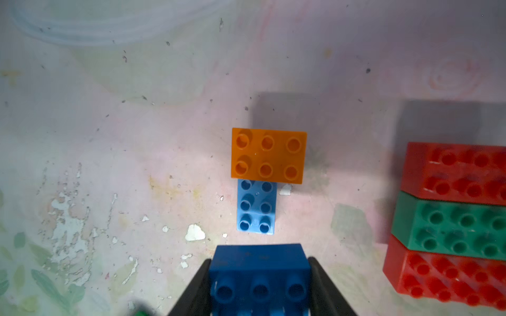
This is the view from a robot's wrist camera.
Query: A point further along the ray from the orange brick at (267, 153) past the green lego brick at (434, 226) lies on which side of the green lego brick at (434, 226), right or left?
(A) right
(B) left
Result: A
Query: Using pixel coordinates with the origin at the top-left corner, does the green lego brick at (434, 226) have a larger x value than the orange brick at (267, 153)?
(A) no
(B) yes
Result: B
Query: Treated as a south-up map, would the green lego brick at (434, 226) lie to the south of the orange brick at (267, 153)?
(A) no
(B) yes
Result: A
